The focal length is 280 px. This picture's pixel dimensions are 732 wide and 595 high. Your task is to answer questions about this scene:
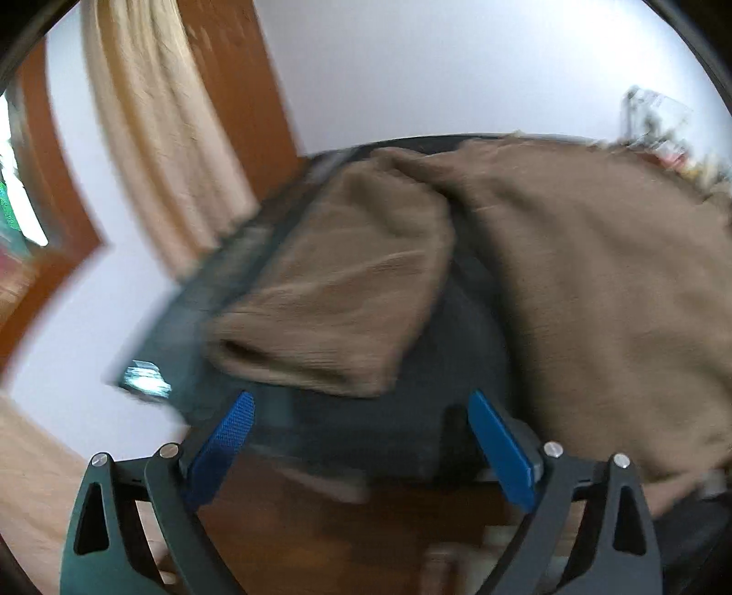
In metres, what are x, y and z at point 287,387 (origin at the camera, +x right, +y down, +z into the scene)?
(-0.042, 0.043, 0.148)

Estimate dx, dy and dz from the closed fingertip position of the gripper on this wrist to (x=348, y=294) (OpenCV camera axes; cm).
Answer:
(-0.9, -4.3, 3.4)

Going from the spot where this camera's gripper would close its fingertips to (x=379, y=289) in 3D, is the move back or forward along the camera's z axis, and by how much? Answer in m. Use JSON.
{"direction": "forward", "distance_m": 0.035}

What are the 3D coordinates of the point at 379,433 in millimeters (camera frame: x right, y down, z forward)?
(7, 56, 119)

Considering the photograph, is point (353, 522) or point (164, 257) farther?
point (164, 257)

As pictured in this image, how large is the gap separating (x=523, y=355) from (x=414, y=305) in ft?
0.21

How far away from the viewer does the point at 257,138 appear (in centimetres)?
127.2

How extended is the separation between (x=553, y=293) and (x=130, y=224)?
3.298ft

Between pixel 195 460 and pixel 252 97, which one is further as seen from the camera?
pixel 252 97

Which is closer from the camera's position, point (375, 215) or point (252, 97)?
point (375, 215)

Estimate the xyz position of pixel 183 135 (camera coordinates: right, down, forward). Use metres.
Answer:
(-0.580, -0.561, 0.634)

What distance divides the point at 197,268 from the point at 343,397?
0.929ft

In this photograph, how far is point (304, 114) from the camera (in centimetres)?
140.3

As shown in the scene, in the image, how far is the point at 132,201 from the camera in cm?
61.4

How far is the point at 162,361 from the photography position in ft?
0.65

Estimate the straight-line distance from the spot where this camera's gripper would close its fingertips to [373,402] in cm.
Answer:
1.1

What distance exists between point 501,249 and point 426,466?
0.14 metres

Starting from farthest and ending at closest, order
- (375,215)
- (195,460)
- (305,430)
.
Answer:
(375,215), (305,430), (195,460)

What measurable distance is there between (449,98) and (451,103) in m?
0.03

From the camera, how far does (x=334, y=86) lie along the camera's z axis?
1214mm

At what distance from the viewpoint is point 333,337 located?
142 mm

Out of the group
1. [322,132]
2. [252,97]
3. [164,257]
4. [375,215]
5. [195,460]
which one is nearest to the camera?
[195,460]

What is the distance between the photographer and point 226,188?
81.9 centimetres

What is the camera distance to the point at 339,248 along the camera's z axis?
0.684ft

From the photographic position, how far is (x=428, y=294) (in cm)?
16.1

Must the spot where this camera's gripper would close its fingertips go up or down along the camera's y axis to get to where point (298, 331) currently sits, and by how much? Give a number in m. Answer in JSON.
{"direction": "up", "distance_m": 0.023}

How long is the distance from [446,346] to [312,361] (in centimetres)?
6.9
